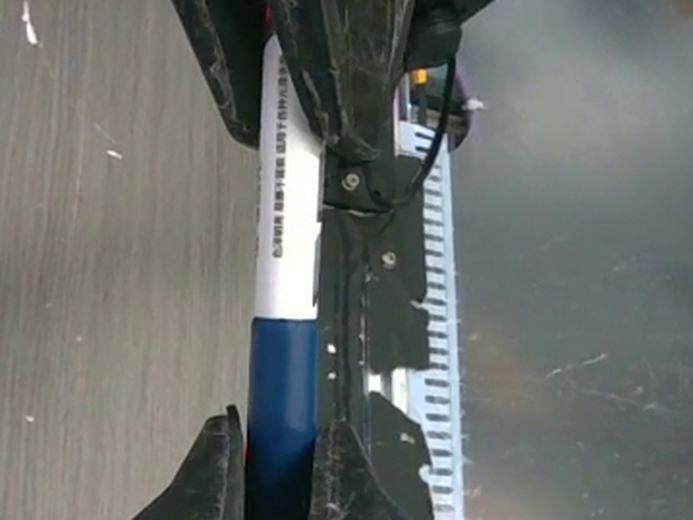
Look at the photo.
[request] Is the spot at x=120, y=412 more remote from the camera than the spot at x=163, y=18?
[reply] no
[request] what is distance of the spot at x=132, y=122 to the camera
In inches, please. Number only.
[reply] 19.3
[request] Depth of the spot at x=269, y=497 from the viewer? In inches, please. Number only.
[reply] 3.9
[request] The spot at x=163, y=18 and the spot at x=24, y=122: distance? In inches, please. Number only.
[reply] 4.6
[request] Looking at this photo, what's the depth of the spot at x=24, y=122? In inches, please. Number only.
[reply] 18.1
